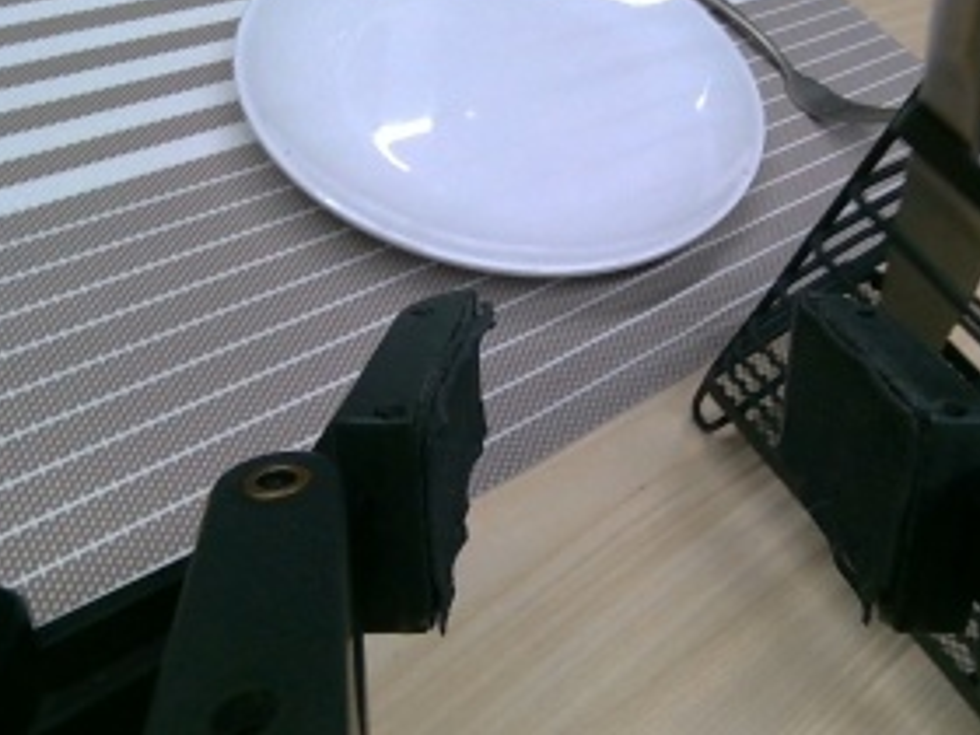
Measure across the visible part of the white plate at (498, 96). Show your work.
Real span ≈ 19.5 cm
Opposite edges: (241, 23), (753, 169)
Span in the image = √((753 − 241)² + (169 − 23)²) = 532 px
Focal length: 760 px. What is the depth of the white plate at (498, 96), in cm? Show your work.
Depth = focal length × real span / span in the image = 760 × 19.5 / 532 = 27.9 cm
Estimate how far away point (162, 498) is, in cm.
19.5
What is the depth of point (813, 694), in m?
0.20
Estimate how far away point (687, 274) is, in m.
0.27
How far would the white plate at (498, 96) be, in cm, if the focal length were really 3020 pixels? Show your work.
Depth = focal length × real span / span in the image = 3020 × 19.5 / 532 = 110.7 cm
